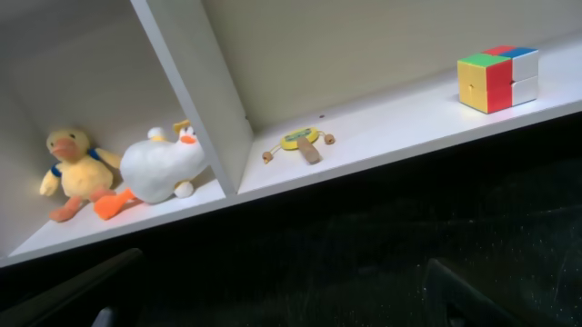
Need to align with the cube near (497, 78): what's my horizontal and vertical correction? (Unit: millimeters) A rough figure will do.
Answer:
197mm right, then 13mm up
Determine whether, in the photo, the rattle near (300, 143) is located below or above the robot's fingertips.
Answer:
above
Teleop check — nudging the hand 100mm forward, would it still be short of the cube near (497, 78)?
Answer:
yep
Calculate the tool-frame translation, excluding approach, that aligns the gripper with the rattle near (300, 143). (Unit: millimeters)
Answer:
8mm right, then 75mm down
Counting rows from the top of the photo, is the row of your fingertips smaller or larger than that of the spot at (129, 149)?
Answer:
larger
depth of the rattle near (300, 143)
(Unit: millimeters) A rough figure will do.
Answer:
364mm
